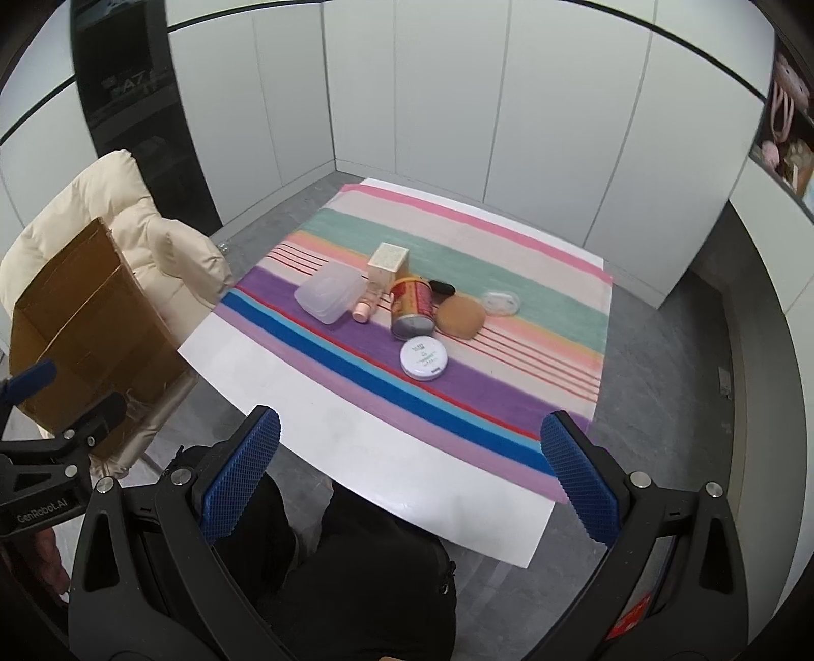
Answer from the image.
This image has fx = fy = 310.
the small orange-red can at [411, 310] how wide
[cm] Approx. 5.1 cm.
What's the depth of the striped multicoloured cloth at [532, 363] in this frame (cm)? Approx. 38.5 cm.
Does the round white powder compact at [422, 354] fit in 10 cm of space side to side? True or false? True.
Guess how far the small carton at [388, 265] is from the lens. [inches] Approx. 16.5 in.
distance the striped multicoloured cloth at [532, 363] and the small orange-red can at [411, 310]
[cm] Approx. 17.4 cm.
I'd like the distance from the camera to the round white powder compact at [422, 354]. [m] Approx. 0.375 m.
